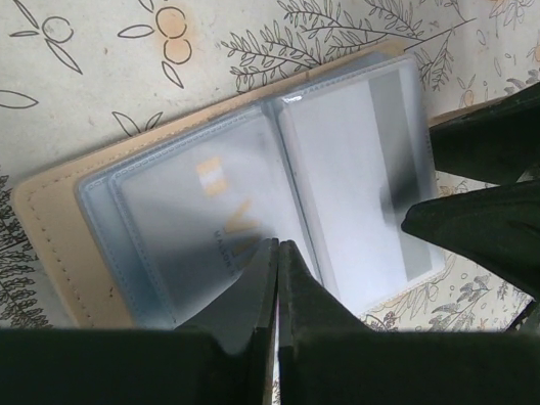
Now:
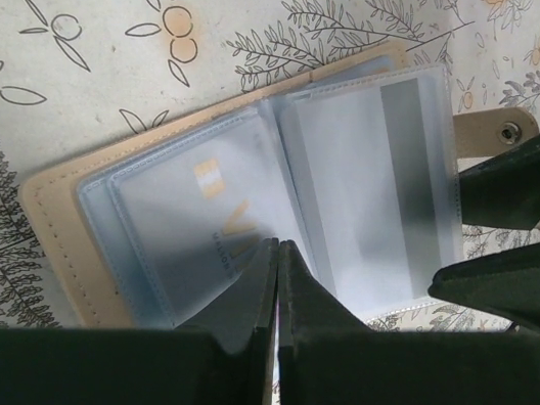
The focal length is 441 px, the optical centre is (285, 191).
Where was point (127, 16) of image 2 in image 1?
[119, 18]
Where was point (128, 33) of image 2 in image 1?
[120, 34]
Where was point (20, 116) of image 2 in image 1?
[12, 119]
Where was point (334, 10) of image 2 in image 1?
[332, 9]
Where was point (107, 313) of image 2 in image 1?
[101, 316]
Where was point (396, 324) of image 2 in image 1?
[394, 324]
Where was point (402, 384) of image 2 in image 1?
on the gripper
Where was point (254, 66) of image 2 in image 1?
[249, 67]
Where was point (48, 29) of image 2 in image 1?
[39, 31]
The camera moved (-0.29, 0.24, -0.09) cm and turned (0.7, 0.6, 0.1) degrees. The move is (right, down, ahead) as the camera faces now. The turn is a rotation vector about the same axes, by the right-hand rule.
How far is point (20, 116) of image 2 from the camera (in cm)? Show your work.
Match in image 1: (12, 119)
Lens distortion: small
Without the rotation = (12, 119) rotated by (-0.7, -0.6, -0.1) degrees = (6, 125)
Parallax in x = 6 - 20 = -14 px
Pixels from centre = 6 - 285 = -279 px
Depth = (focal length * move right - pixels from centre * move ahead) / parallax = (441 * (-0.29) - (-279) * (-0.09)) / (-14) = (-127.89 - 25.11) / (-14) = -153 / (-14) = 10.9 cm
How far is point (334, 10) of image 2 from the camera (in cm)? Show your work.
Match in image 1: (332, 9)
Lens distortion: small
Without the rotation = (332, 9) rotated by (-0.7, -0.6, -0.1) degrees = (327, 15)
Parallax in x = 327 - 334 = -7 px, too small to triangulate
Estimated depth ≈ 16.9 cm
